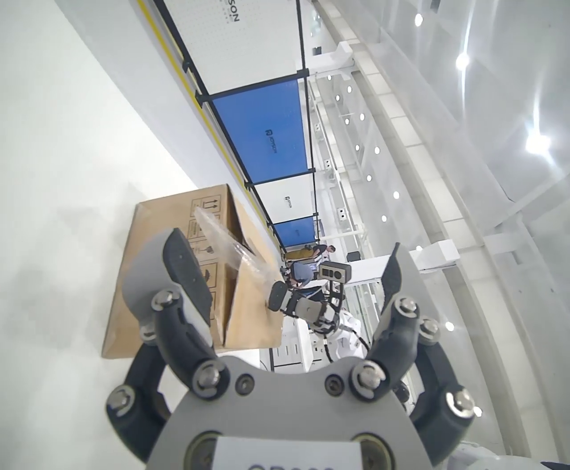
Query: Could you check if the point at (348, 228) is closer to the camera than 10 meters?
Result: yes
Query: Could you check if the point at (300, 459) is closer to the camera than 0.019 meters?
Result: no
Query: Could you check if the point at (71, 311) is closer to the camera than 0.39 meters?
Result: yes
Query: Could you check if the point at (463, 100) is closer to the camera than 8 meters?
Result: yes
